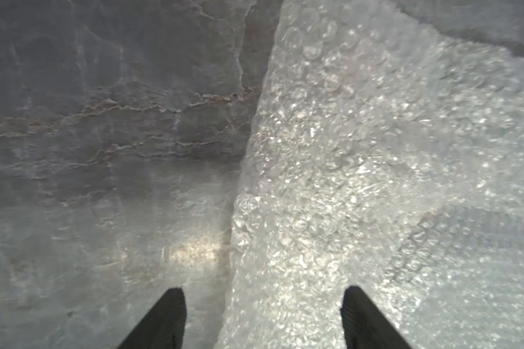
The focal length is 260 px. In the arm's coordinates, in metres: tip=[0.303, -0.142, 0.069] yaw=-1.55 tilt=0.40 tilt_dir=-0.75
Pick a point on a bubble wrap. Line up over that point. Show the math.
Bubble wrap: pixel (433, 184)
Spot straight below the gripper: (231, 233)
Gap right in the picture: about 0.137 m
Gap up in the picture: about 0.017 m
Picture right, in the arm's axes = (cos(yaw), sin(yaw)) = (cos(-1.55), sin(-1.55)) = (0.021, -1.000)
Picture up, in the arm's axes = (-sin(yaw), cos(yaw)) = (1.000, 0.021)
Move = gap right * picture right + gap up * picture up = 0.137 * (0.021, -1.000) + 0.017 * (1.000, 0.021) = (0.020, -0.137) m
New position = tip + move = (0.303, -0.142) + (0.020, -0.137) = (0.323, -0.279) m
Length of the move = sqrt(0.020^2 + (-0.137)^2) = 0.138 m
Lined up before moving (within 0.02 m)? 0.138 >= 0.02, so no
